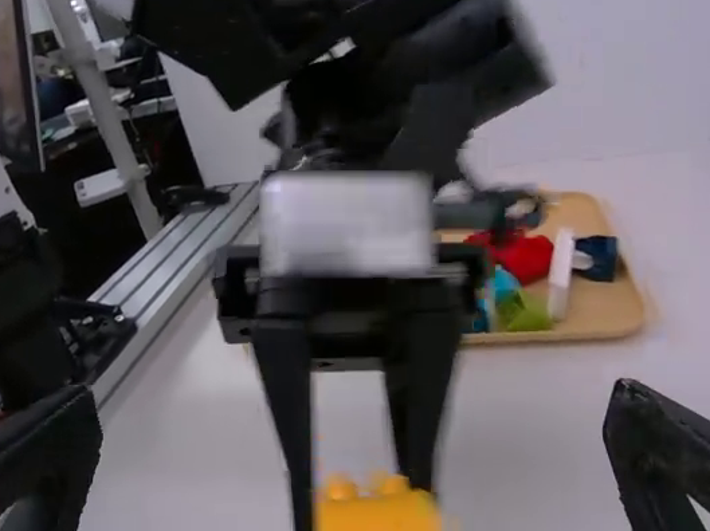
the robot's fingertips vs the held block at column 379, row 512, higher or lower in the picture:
Higher.
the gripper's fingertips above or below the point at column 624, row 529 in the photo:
Above.
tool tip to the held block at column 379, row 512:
6 centimetres.
